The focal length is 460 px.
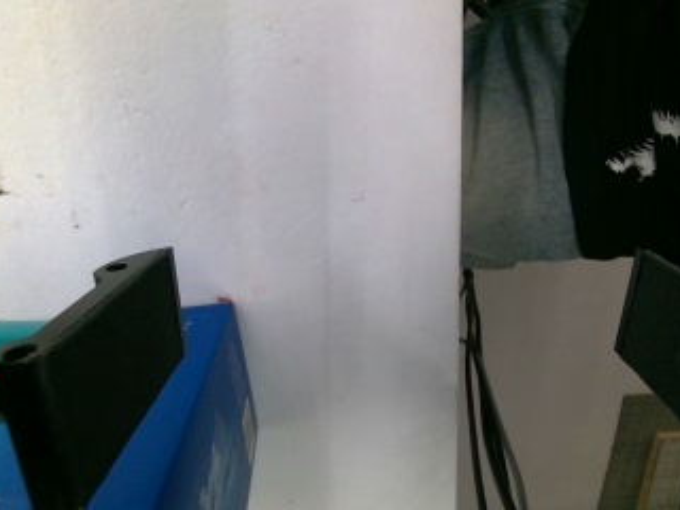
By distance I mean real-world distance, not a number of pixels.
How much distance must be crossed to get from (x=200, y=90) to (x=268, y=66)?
1.50 inches

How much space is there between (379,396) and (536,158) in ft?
0.743

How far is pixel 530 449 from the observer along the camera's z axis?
119.1 centimetres

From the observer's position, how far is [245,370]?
29.6 centimetres

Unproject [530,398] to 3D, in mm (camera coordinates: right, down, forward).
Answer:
(477, 359, 1132)

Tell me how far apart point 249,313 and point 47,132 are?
147 millimetres

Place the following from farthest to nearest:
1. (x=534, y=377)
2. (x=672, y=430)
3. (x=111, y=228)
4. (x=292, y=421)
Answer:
(x=672, y=430)
(x=534, y=377)
(x=292, y=421)
(x=111, y=228)

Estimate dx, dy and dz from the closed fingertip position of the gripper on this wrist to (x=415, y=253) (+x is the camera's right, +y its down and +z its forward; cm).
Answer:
(3.2, -0.8, 17.1)

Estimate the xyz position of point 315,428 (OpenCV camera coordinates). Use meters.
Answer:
(-0.017, 0.120, 0.321)

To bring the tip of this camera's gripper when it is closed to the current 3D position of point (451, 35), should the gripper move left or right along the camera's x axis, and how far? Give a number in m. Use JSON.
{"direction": "right", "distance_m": 0.046}

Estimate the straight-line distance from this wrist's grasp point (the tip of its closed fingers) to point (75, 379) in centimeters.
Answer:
7.0

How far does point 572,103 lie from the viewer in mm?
349

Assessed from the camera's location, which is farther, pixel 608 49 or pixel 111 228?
pixel 608 49

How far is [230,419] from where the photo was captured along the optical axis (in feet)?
0.805

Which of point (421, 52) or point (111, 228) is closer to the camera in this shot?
point (421, 52)

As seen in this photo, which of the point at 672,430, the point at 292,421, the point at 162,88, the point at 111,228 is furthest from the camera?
the point at 672,430

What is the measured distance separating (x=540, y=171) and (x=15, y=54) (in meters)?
0.353

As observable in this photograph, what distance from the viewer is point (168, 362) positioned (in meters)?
0.096

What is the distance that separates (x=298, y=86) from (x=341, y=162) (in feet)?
0.154

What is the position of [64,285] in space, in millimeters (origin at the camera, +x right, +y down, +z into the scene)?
(-162, 18, 277)

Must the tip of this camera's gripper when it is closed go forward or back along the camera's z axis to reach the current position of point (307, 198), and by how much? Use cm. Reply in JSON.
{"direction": "forward", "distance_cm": 15.6}

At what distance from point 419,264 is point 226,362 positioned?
0.127 metres

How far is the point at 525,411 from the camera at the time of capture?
3.757ft

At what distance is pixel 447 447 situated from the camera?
0.335m

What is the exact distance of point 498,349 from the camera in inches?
42.29

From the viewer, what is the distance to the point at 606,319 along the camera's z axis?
107.3cm
